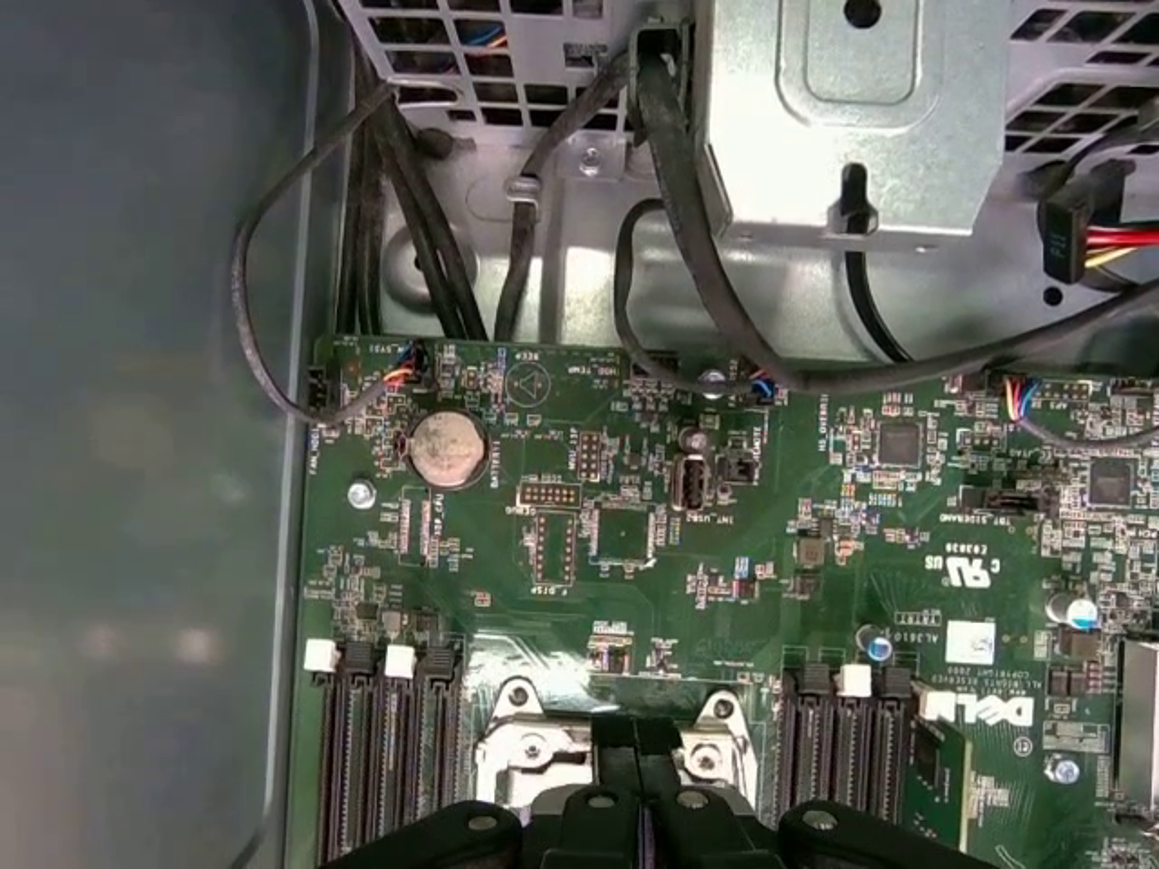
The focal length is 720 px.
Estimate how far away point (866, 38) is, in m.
0.115
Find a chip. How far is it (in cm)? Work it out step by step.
Location: (1112, 475)
Endpoints: (1111, 458), (1111, 506)
Apparent size = 506 - 458 = 48 px
Real size: about 1.3 cm
Depth = focal length * real size / apparent size = 720 * 1.3 / 48 = 19.5 cm
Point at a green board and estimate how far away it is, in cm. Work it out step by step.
Location: (562, 569)
Endpoints: (302, 566), (1118, 635)
Apparent size = sqrt((1118 - 302)^2 + (635 - 566)^2) = 819 px
Real size: about 22.5 cm
Depth = focal length * real size / apparent size = 720 * 22.5 / 819 = 19.8 cm
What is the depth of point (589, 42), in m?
0.160
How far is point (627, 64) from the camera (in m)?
0.159
